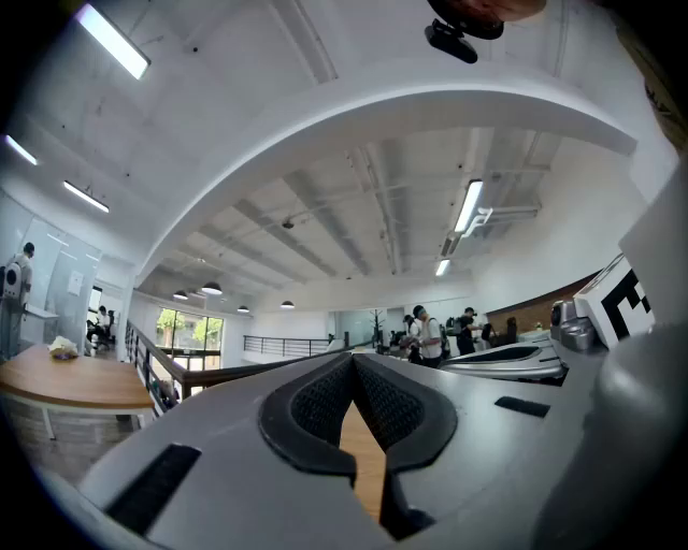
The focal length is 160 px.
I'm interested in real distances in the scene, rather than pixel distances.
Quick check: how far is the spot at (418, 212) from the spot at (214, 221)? distance from the spot at (418, 212) to the spot at (214, 221) is roughly 14.9 feet
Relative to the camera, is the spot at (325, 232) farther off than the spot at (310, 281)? no
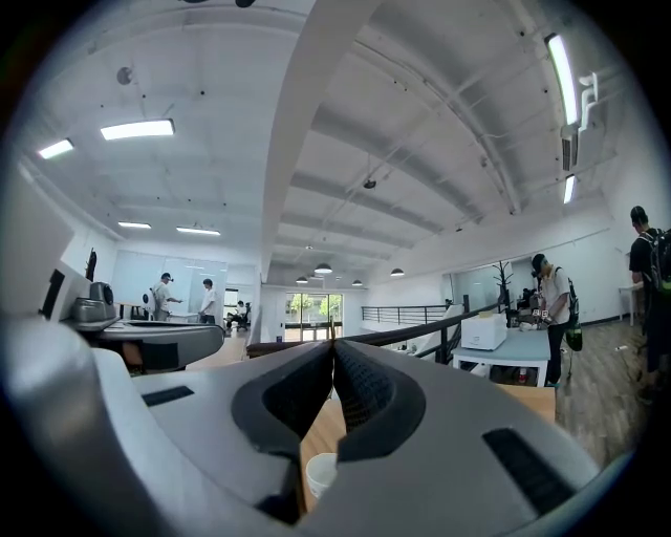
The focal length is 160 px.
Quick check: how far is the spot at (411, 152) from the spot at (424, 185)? distance from the spot at (411, 152) to the spot at (424, 185) is roughly 2.6 feet
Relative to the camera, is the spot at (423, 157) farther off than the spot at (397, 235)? no
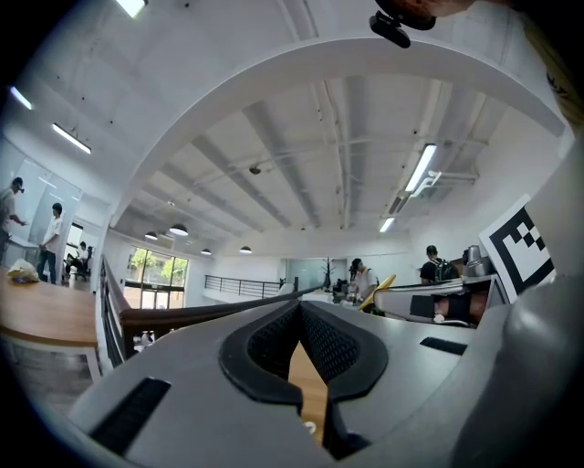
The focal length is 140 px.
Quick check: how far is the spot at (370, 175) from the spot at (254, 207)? distance from the spot at (370, 175) to the spot at (254, 207) is roughly 12.2 feet
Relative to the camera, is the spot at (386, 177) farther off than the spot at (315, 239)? no
